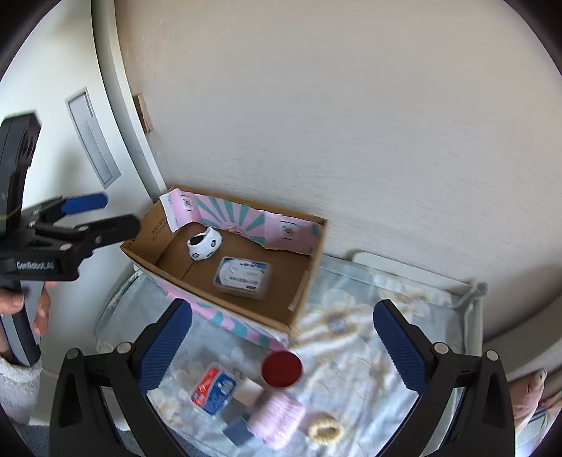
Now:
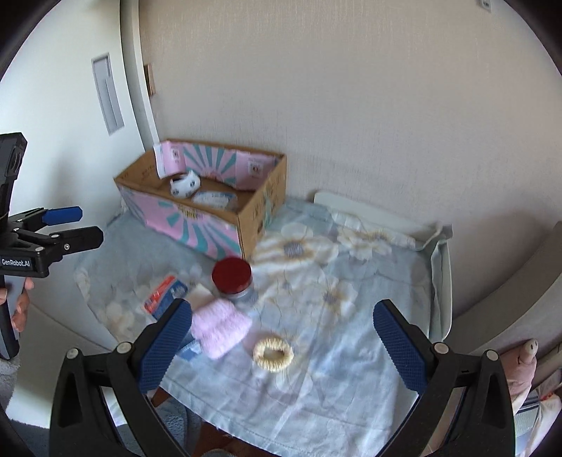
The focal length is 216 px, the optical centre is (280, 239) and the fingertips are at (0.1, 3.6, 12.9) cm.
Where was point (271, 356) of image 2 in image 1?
[323, 433]
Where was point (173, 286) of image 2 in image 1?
[219, 380]
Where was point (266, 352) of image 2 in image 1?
[319, 430]
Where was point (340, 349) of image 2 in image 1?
[383, 417]
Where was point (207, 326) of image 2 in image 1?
[270, 430]
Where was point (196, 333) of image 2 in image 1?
[259, 436]
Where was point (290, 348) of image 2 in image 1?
[340, 425]
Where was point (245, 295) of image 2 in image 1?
[296, 383]
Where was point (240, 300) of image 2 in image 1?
[290, 387]
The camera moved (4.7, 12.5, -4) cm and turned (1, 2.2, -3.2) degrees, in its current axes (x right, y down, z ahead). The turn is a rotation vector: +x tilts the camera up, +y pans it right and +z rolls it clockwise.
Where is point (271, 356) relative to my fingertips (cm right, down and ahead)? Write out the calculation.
Match in image 1: (323, 433)
Lens distortion: too large to triangulate
Estimated depth ≈ 23.7 cm
Right of the camera ≈ -1.1 cm
Down from the camera ≈ 14.3 cm
Offset = (right, down, depth) - fingertips = (-1.1, 14.3, 23.7) - (0.1, 3.6, 12.9) = (-1.2, 10.7, 10.8) cm
Between the fingers? no
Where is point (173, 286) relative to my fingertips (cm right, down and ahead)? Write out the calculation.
Match in image 1: (219, 380)
Lens distortion: too large to triangulate
Estimated depth ≈ 27.2 cm
Right of the camera ≈ -15.1 cm
Down from the camera ≈ 6.6 cm
Offset = (right, down, depth) - fingertips = (-15.1, 6.6, 27.2) - (0.1, 3.6, 12.9) = (-15.2, 3.0, 14.3) cm
Between the fingers? no
